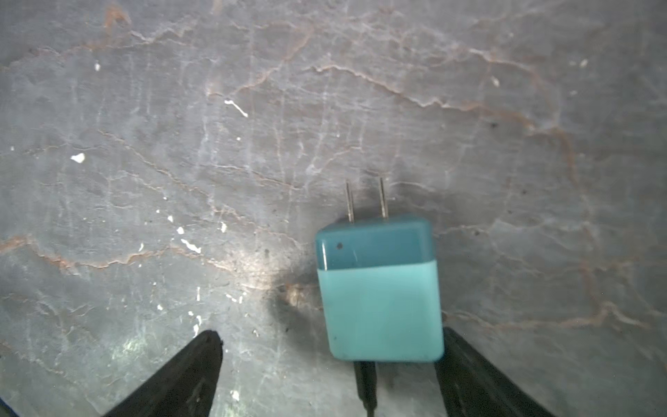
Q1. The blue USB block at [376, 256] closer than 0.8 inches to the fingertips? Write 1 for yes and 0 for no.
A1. 0

